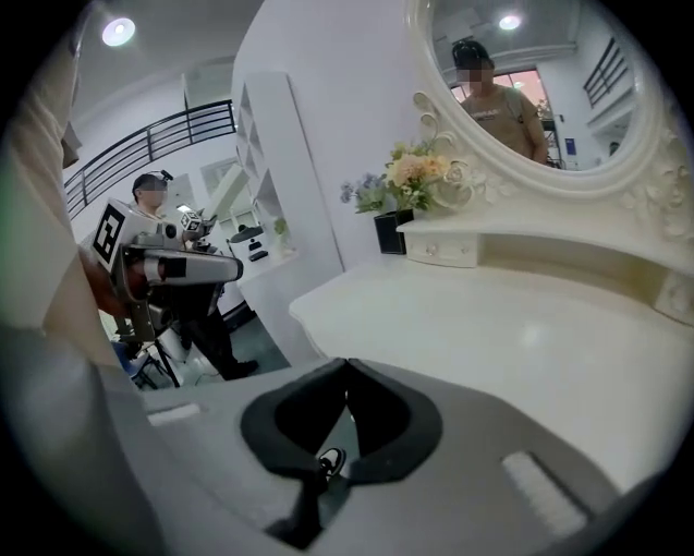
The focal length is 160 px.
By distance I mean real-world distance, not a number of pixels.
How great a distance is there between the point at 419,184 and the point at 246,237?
7.243ft

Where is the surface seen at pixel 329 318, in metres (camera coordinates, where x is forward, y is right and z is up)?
(0.296, -0.032, -0.075)

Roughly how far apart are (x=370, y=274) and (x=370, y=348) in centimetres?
23.4

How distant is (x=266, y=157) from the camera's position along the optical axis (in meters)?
0.708

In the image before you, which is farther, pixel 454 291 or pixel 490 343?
pixel 454 291

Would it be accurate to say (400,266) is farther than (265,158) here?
No

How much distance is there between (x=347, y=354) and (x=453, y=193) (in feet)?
1.367

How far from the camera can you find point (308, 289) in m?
1.010

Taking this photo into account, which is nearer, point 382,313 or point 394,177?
point 382,313

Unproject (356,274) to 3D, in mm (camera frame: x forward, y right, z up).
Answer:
(442, 26, 10)

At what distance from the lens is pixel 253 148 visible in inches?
33.85

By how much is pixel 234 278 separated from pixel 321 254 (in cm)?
86.4

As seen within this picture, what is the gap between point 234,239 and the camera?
1.900 m

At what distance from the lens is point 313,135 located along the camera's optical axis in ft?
2.346

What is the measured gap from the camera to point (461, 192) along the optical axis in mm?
318

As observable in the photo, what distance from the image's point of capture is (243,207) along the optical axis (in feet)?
9.444

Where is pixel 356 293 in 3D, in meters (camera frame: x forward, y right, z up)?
(0.347, 0.021, -0.034)

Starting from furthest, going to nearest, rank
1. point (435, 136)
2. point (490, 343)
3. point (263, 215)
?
point (263, 215)
point (435, 136)
point (490, 343)

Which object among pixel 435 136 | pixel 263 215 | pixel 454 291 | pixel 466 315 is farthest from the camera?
pixel 263 215

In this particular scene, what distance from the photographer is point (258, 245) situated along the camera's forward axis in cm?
196.9

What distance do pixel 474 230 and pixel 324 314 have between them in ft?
1.067

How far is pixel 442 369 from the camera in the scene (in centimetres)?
15.0

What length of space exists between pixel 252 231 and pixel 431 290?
2.313m
